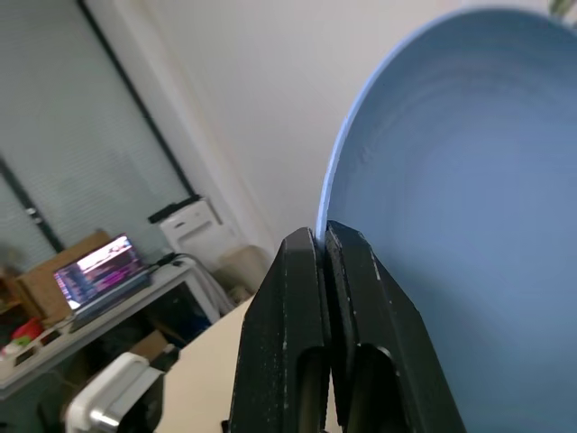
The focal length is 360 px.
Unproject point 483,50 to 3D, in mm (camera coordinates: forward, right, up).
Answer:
(131, 75, 62)

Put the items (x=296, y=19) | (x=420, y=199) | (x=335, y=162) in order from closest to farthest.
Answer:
(x=335, y=162) → (x=420, y=199) → (x=296, y=19)

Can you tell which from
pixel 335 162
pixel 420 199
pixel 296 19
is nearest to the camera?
pixel 335 162

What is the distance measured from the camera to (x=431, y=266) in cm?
12.4

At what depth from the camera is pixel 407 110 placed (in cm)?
12.4

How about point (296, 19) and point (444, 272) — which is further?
point (296, 19)

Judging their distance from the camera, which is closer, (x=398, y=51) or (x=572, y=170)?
(x=398, y=51)

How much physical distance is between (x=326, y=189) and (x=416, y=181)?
0.05 meters

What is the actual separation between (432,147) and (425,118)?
1.1 centimetres

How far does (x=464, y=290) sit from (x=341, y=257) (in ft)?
0.24

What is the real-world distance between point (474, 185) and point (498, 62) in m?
0.05

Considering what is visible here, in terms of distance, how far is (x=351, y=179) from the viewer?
11.4 centimetres

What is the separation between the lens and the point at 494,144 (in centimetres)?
14.1

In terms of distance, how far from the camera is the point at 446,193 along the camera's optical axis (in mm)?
131

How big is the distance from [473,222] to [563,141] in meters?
0.06

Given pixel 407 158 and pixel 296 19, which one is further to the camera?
pixel 296 19

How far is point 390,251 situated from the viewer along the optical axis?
0.12m

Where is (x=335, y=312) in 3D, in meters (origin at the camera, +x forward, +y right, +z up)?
(0.072, 0.011, -0.019)

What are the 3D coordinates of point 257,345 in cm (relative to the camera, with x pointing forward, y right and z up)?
(6.1, -0.5, -2.2)

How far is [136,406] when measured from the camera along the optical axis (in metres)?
0.19

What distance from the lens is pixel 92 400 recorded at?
18.2 centimetres

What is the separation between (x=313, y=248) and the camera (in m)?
0.08

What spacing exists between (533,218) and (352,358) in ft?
0.39
